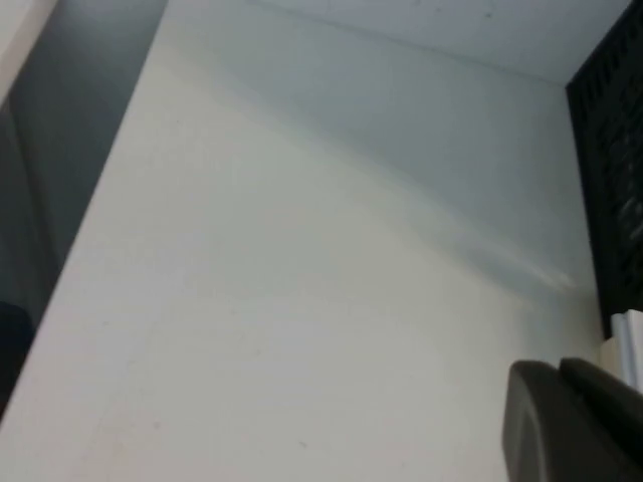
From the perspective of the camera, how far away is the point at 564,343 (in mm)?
432

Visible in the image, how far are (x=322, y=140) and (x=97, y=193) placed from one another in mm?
178

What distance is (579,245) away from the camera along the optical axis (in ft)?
1.61

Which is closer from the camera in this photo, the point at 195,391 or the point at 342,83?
the point at 195,391

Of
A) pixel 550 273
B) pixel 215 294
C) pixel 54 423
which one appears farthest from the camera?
pixel 550 273

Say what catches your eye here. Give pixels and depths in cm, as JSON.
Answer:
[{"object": "bare table", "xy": [301, 281], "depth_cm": 40.9}, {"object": "stand", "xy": [613, 181], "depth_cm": 48.9}]

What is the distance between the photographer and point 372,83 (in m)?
0.54

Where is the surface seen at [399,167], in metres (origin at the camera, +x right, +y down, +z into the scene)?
(0.066, -0.067, 0.492)

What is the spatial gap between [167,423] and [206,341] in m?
0.05

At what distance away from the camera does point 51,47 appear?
2.015 feet

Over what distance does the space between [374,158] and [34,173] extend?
0.47 m

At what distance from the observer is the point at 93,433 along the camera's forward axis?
0.32 m

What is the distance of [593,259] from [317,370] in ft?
0.83

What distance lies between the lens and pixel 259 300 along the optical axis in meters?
0.39

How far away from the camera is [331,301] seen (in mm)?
406

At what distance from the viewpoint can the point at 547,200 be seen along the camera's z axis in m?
0.51

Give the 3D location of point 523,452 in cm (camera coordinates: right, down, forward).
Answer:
(3.4, 3.4, 10.2)
